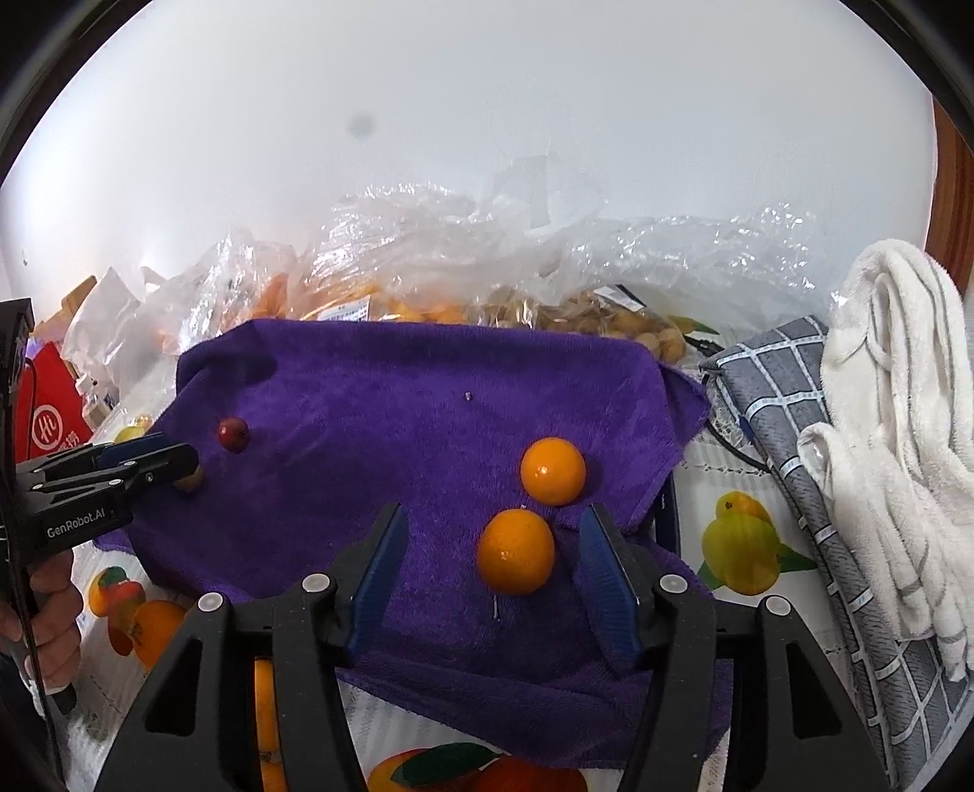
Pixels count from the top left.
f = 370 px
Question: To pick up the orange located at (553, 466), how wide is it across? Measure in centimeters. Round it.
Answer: Roughly 3 centimeters.

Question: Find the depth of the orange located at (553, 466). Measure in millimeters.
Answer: Depth: 167 millimeters.

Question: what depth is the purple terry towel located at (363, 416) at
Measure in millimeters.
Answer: That's 233 millimeters.

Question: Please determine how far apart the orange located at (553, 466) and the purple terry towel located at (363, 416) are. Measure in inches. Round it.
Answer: approx 5 inches

